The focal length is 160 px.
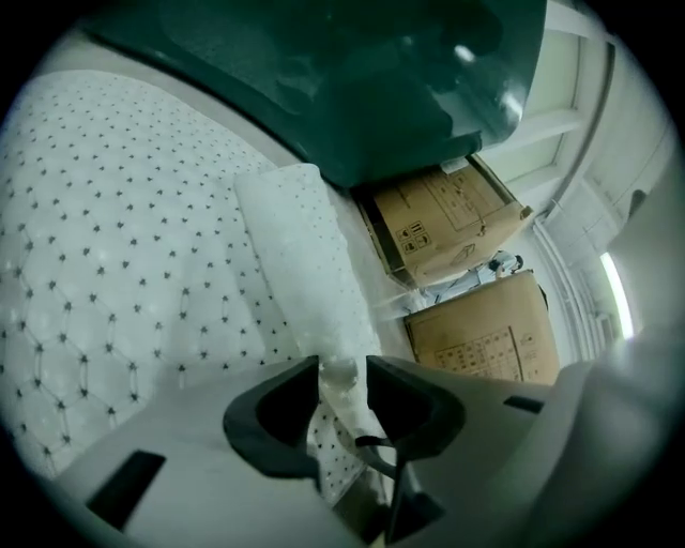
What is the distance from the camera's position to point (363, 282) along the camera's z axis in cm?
34.0

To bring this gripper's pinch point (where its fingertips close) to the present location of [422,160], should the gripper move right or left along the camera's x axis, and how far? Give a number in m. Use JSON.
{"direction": "right", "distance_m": 0.209}

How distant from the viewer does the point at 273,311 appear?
12.0cm

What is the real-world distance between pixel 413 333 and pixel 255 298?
1.810ft

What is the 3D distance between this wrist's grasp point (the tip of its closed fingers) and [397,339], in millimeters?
352

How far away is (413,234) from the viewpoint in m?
0.528

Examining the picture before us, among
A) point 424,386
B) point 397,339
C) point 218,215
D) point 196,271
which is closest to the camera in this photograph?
point 424,386

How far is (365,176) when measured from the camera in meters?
0.396

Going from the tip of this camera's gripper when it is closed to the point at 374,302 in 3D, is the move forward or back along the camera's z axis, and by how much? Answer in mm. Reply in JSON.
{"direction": "forward", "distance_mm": 241}

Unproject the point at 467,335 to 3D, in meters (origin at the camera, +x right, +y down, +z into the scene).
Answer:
(0.406, 0.199, 0.432)

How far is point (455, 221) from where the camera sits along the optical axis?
0.457 meters

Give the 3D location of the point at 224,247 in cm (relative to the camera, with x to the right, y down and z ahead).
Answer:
(-8.6, -1.9, 10.2)

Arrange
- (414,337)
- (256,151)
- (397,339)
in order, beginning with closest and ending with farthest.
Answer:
(256,151) → (397,339) → (414,337)

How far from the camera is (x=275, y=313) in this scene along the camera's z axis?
4.76 inches

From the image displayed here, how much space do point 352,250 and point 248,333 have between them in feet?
0.962

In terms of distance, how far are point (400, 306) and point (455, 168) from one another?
0.562m

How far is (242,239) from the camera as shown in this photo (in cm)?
11.9

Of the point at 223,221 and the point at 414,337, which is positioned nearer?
the point at 223,221

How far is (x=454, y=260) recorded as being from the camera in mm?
595

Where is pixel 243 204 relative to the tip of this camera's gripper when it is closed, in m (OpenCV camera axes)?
(-0.099, -0.118, 0.019)

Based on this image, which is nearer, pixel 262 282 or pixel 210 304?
pixel 210 304

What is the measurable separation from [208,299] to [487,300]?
0.654 m

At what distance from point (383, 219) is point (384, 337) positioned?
1.456 feet

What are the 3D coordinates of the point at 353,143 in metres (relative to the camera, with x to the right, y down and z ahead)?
(0.024, -0.277, 0.288)

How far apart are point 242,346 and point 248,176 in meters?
0.165

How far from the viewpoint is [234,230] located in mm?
115

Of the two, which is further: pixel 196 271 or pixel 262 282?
pixel 262 282
